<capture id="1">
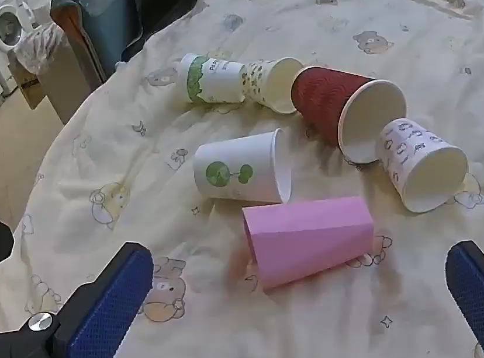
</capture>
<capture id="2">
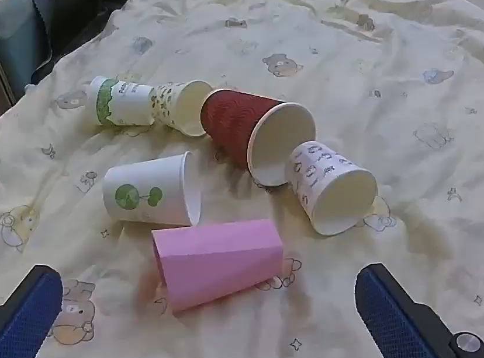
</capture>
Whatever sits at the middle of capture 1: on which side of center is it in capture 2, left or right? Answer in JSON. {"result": "left"}
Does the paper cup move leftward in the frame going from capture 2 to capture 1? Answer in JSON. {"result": "no"}
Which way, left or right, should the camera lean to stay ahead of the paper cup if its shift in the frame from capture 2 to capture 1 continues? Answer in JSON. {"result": "right"}
